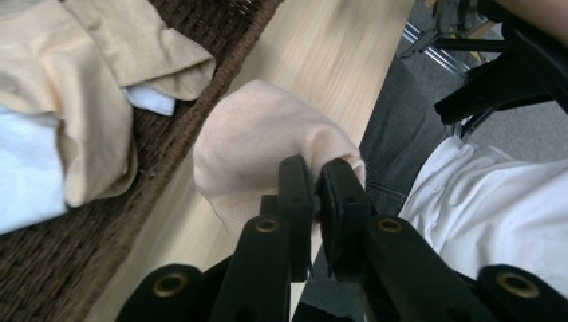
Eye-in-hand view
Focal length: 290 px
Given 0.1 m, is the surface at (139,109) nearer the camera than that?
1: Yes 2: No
2
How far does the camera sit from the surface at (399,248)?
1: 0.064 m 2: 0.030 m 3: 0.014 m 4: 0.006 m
1
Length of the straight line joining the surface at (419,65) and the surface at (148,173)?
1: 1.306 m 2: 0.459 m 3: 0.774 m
1
